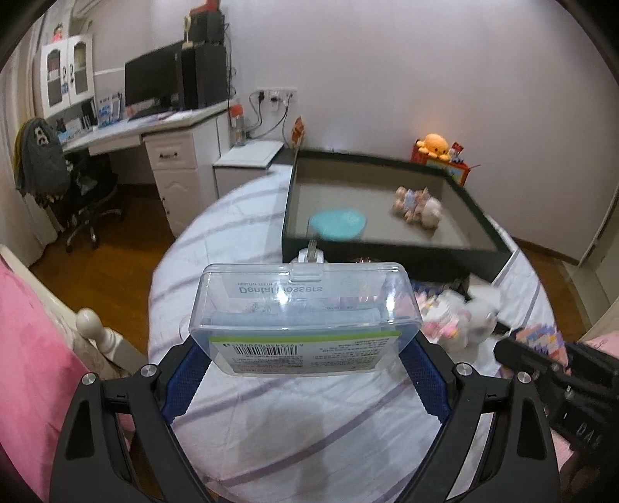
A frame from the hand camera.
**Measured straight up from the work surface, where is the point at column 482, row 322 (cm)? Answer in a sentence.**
Its height is 3.7 cm.

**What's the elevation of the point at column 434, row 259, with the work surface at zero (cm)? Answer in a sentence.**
Its height is 3.4 cm.

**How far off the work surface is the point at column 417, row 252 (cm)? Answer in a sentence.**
It's 4.3 cm up.

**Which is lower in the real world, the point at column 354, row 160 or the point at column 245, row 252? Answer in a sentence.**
The point at column 245, row 252 is lower.

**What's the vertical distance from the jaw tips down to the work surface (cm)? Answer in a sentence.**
The tips are 6.8 cm up.

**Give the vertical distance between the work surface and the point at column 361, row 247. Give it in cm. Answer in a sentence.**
It's 4.4 cm up.

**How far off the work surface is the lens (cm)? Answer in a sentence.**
The camera is at 18.3 cm.

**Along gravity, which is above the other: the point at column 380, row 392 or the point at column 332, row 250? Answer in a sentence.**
The point at column 332, row 250 is higher.

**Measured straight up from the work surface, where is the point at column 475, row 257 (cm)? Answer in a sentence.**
Its height is 4.2 cm.

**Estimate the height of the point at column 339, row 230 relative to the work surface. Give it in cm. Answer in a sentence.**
Its height is 3.2 cm.

